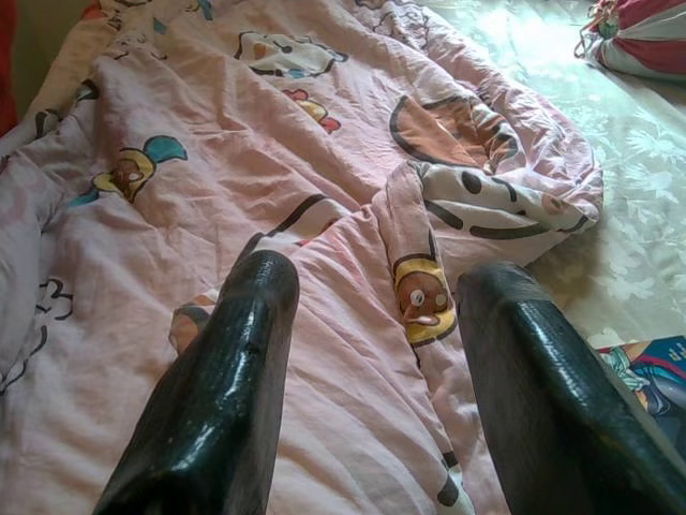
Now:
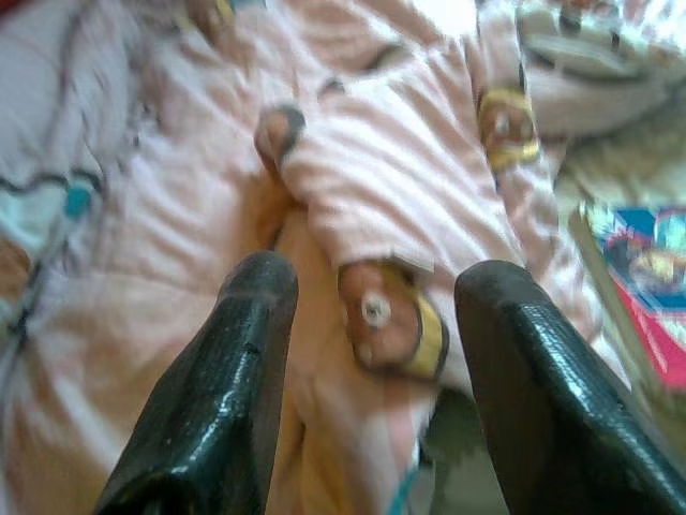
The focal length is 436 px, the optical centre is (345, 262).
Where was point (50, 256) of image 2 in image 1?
out of view
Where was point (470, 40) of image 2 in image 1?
[380, 209]
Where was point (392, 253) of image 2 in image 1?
out of view
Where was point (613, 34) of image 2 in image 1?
[510, 190]
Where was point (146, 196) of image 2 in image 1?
[50, 414]
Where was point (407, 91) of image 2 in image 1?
[323, 271]
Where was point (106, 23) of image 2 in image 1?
[15, 198]
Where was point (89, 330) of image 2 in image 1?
out of view
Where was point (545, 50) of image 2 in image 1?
[453, 208]
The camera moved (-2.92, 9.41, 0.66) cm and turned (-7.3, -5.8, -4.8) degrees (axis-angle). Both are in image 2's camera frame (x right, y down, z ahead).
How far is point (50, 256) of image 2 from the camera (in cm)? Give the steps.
Match in image 1: out of view, so can't triangulate
Estimated depth ≈ 27.5 cm
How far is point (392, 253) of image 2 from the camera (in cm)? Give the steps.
Match in image 1: out of view, so can't triangulate
Estimated depth ≈ 20.0 cm
